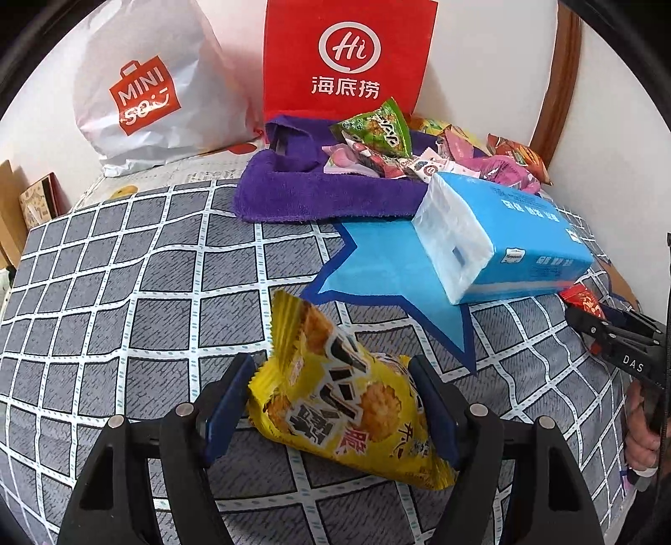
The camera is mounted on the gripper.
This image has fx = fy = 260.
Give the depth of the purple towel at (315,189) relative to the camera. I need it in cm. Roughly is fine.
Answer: 17 centimetres
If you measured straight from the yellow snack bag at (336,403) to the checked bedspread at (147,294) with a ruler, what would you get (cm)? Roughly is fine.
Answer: 13 centimetres
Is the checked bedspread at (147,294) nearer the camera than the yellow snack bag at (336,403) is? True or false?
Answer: False
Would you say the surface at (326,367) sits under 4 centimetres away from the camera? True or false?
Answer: False
